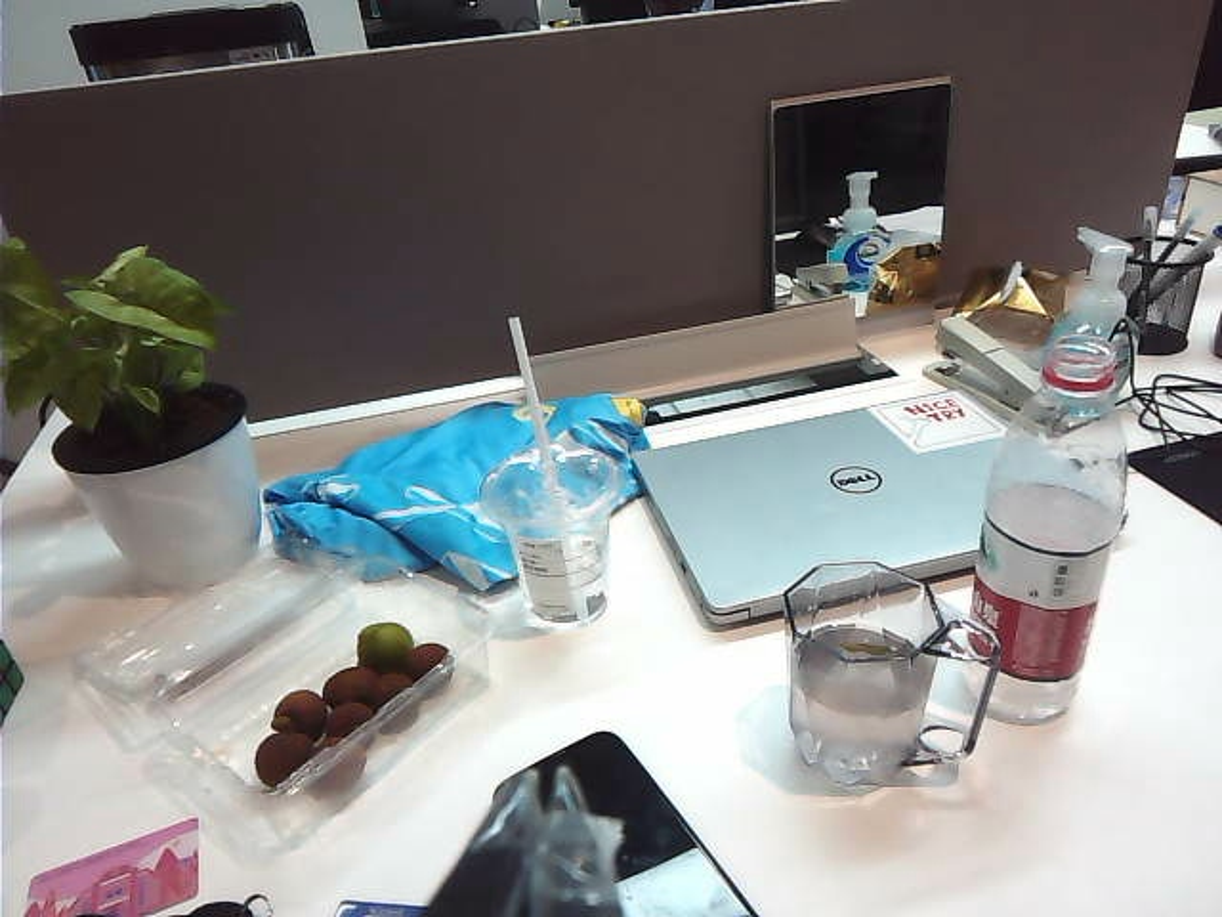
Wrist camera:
Distance to the camera of the black phone, compared with the silver laptop: closer.
Toward the mug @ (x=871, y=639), the potted plant must move in the image in this vertical direction: down.
Relative to the silver laptop, the black phone is on the left in the image.
The vertical direction in the picture that takes the mug to the black phone is down.
For the black phone versus the silver laptop in the camera frame, the vertical direction is down.
The horizontal direction the mug must move in the image to reach the potted plant is left.
